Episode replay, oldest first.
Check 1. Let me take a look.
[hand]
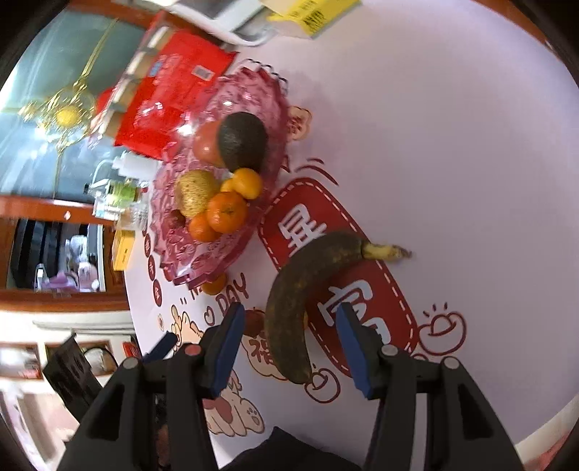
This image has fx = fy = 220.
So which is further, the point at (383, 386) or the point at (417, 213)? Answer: The more distant is the point at (417, 213).
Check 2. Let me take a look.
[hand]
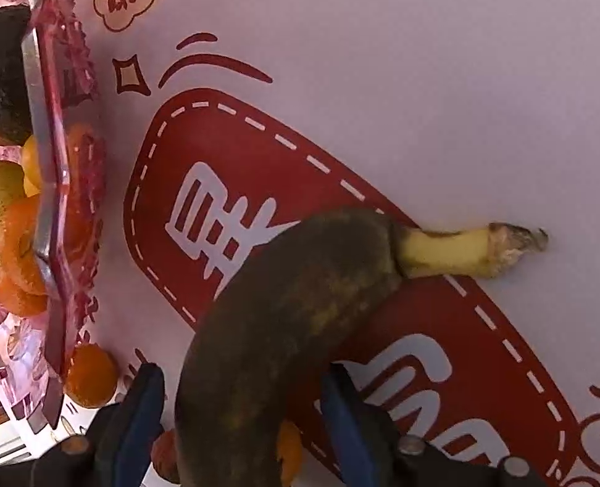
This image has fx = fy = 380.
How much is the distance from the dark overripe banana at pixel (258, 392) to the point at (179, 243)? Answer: Roughly 8.2 cm.
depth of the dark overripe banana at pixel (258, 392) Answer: It's 9.0 cm away.
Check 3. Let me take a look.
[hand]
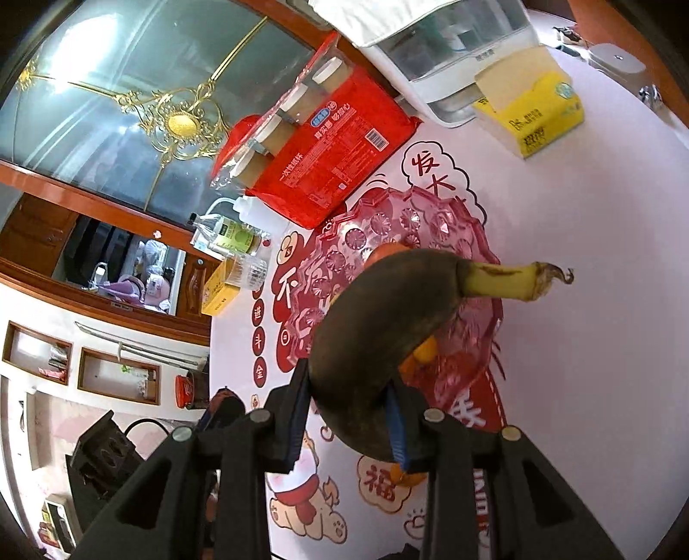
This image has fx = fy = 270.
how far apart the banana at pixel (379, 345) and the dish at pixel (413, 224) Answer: Around 24.4 cm, point to point.
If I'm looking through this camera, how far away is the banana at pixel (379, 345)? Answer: 8.4 cm from the camera.
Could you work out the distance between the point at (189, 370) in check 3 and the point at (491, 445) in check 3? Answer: Looks like 179.8 cm.
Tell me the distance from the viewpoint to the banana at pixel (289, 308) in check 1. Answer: 16.0 cm or so.
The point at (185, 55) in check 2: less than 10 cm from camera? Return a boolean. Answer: false
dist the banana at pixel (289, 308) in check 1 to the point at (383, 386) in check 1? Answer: Roughly 10.3 cm in a straight line.
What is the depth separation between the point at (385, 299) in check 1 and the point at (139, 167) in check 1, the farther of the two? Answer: About 28.4 cm.
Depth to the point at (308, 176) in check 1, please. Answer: Somewhere near 22.1 cm.
